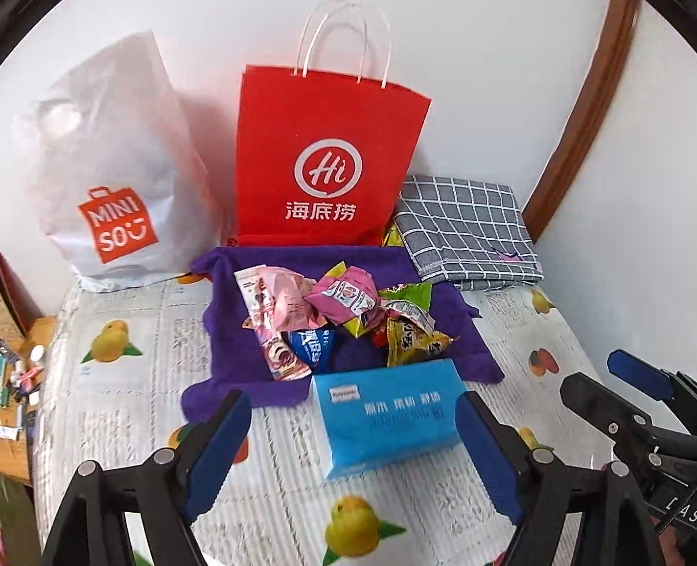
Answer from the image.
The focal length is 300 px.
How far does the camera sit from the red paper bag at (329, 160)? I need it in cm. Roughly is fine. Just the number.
34
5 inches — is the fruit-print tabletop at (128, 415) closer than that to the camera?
No.
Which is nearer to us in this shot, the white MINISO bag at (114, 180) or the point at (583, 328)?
white MINISO bag at (114, 180)
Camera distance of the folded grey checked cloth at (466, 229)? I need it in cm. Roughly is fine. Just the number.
52
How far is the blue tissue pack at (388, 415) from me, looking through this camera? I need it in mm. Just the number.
242
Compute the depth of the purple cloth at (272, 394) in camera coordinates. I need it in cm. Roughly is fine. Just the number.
27
